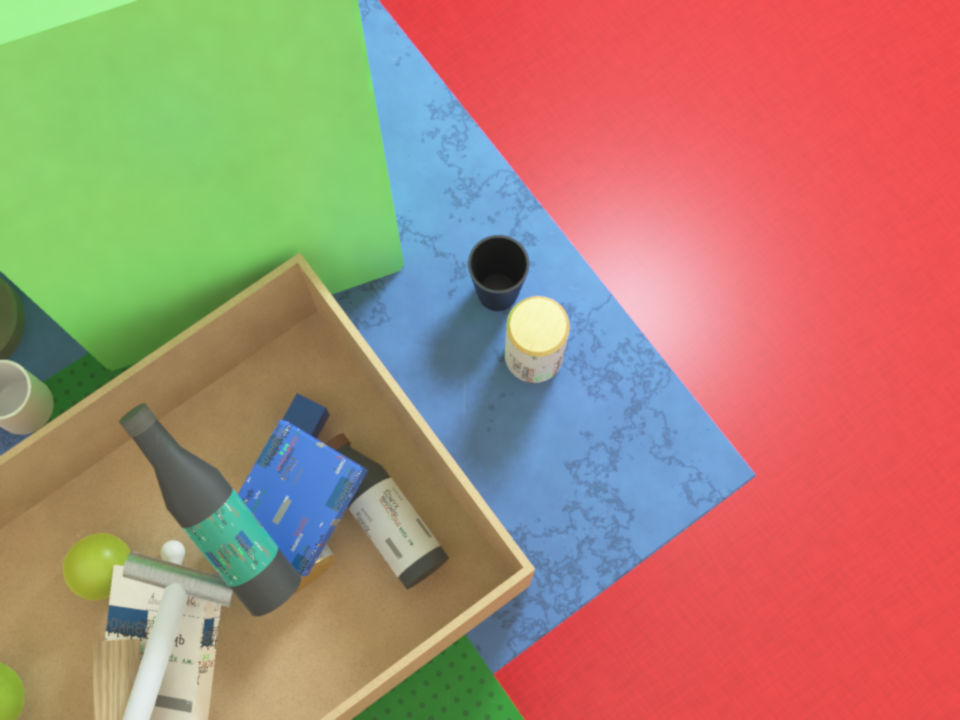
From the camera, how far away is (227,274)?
136.1 centimetres

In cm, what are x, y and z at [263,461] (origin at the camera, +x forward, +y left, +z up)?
(137.0, 22.2, -10.4)

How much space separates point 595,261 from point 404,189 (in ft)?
2.205

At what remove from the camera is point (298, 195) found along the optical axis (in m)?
1.241

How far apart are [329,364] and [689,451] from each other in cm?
41.5

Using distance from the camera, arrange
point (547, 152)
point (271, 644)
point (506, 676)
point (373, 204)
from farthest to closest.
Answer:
point (547, 152) → point (506, 676) → point (271, 644) → point (373, 204)

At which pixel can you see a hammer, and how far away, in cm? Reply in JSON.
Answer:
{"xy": [166, 619], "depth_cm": 130.1}

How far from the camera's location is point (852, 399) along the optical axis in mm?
2115

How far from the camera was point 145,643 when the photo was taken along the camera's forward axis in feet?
4.443

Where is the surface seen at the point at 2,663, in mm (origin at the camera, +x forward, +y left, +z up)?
(1383, 495, -314)

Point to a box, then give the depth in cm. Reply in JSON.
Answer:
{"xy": [300, 493], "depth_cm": 136.0}

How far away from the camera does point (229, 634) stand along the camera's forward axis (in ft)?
4.693

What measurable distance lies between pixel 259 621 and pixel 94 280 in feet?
1.368

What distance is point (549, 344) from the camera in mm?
1389

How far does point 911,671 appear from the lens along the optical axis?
2.007 meters

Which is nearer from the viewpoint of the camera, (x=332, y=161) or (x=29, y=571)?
(x=332, y=161)

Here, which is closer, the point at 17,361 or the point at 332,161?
the point at 332,161

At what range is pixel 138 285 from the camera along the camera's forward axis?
130.5 cm

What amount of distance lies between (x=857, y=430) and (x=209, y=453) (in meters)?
1.089
